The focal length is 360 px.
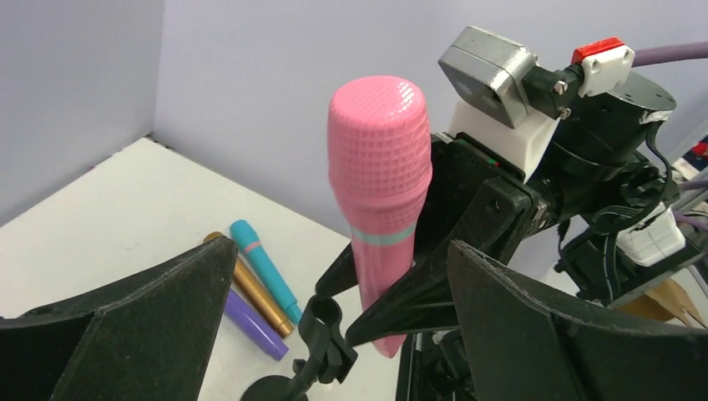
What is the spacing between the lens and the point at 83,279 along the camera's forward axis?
0.556 meters

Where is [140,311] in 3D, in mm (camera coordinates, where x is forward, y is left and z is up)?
(85, 50, -25)

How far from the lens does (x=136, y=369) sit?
0.273 feet

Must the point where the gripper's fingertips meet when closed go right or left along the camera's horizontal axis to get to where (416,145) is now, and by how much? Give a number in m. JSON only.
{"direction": "right", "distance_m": 0.029}

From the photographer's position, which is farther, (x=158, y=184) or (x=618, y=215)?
(x=158, y=184)

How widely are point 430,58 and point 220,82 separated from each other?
1.430 feet

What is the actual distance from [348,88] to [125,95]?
754mm

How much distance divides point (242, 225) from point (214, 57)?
0.349 meters

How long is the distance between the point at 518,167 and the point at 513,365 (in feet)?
0.423

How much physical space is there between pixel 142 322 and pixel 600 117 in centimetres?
23.9

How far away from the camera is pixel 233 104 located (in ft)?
2.585

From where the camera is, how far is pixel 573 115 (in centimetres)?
21.3

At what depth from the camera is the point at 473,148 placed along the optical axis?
0.661ft

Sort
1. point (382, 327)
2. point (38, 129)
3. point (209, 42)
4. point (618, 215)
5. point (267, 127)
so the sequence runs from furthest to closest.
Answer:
point (267, 127) > point (209, 42) > point (38, 129) > point (618, 215) > point (382, 327)

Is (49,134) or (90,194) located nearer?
(49,134)

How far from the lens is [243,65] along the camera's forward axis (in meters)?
0.734

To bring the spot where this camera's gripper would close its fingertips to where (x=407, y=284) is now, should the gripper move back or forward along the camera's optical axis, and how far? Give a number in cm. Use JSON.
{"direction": "forward", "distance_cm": 4.7}

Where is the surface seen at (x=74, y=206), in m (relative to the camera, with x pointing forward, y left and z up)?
(0.634, 0.492, -0.003)

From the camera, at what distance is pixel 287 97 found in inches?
29.70

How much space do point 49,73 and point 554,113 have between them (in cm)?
66.5

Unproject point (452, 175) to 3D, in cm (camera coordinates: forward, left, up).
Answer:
(21.1, -5.8, 1.8)

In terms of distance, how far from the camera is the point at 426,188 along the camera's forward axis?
0.496ft

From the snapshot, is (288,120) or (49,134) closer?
(49,134)

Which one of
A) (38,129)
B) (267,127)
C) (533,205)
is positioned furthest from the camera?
(267,127)

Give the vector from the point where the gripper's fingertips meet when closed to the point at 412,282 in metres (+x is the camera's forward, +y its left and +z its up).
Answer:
(0.046, -0.038, -0.025)

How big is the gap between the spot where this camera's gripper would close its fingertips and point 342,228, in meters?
0.776

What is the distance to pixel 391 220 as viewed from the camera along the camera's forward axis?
15.6 cm
